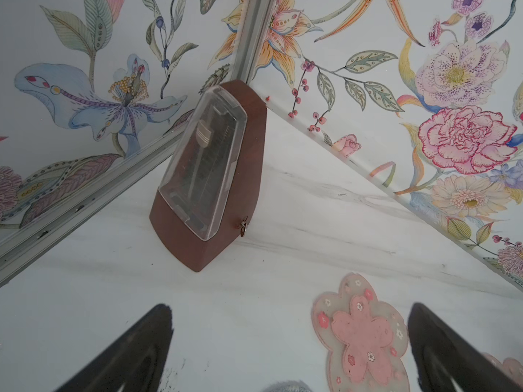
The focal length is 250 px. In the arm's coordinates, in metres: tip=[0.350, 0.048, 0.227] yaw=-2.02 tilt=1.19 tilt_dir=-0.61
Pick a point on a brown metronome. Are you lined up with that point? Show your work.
Brown metronome: pixel (205, 201)
Going straight down, the gripper lands at: (205, 370)
Offset right in the image: about -0.040 m
Offset up in the image: about 0.115 m
Image right, in the arm's axes = (cos(yaw), sin(yaw)) = (cos(-2.02), sin(-2.02)) = (-0.434, -0.901)
Image up, in the arm's axes = (-sin(yaw), cos(yaw)) = (0.901, -0.434)
Move = offset right * image right + offset up * image up = -0.040 * (-0.434, -0.901) + 0.115 * (0.901, -0.434) = (0.121, -0.014) m
New position = tip + move = (0.350, 0.048) + (0.121, -0.014) = (0.471, 0.034) m
Distance to move = sqrt(0.121^2 + (-0.014)^2) = 0.122 m
Lined up (within 0.02 m)? 0.122 >= 0.02, so no
